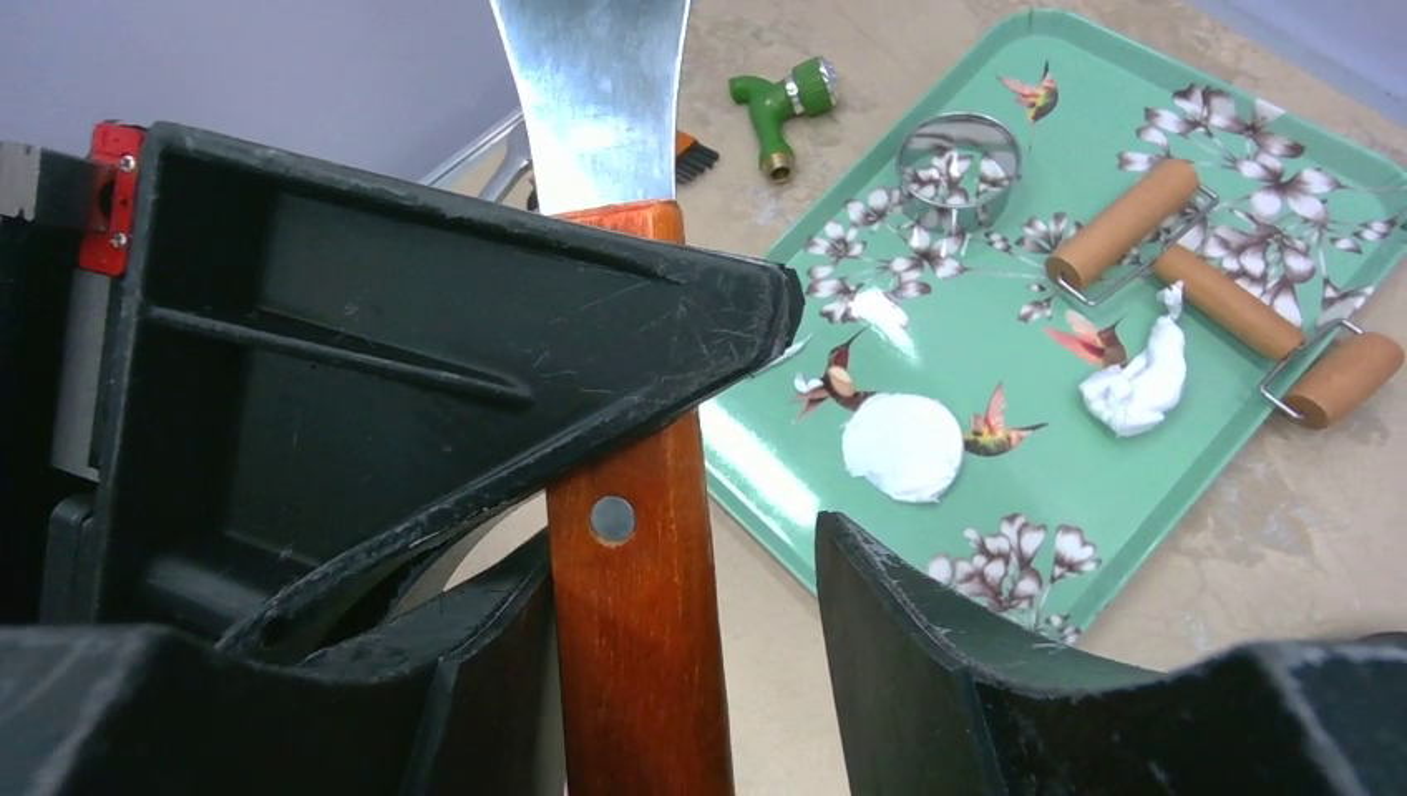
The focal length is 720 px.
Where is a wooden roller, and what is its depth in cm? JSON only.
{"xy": [1097, 247], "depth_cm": 45.5}
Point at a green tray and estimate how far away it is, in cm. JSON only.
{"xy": [1057, 513], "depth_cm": 43.2}
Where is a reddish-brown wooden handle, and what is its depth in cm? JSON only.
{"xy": [637, 589], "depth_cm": 10.2}
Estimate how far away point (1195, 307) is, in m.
0.448
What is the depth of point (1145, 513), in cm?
42.2
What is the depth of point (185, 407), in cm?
9.8
